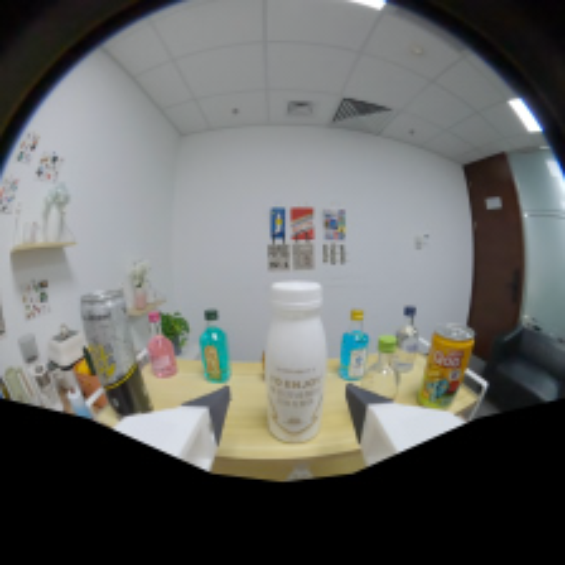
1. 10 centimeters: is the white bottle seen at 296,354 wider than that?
Nope
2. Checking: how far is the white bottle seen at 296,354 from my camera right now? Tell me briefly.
15.6 centimeters, roughly.
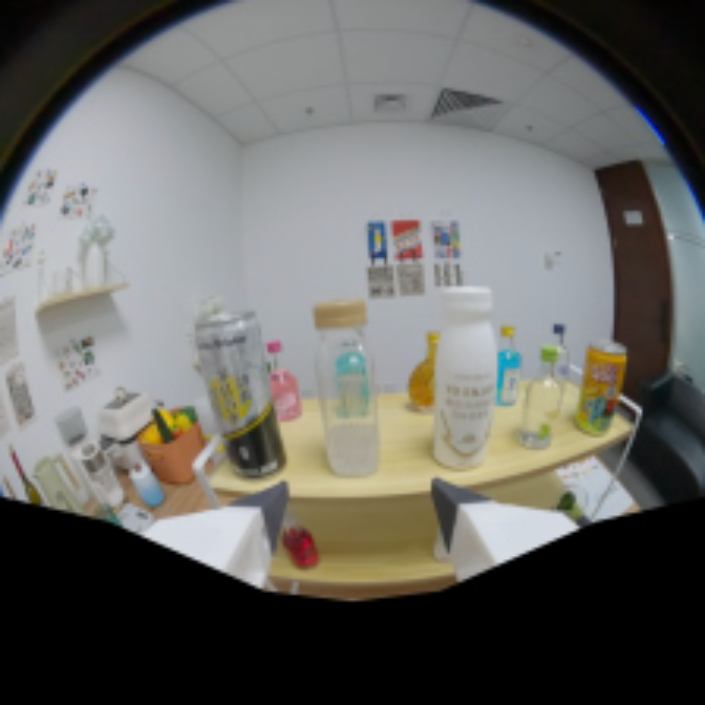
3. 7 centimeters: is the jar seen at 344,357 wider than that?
Nope
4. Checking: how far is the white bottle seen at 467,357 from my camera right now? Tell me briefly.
18.5 centimeters, roughly.
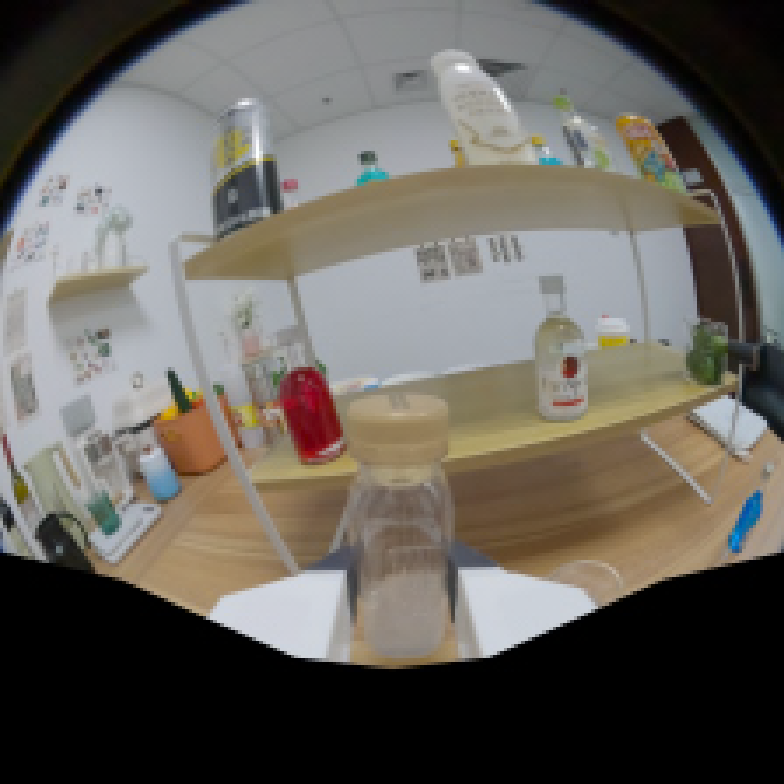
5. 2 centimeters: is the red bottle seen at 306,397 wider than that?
Yep
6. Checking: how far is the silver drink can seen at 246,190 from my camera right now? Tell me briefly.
15.4 centimeters, roughly.
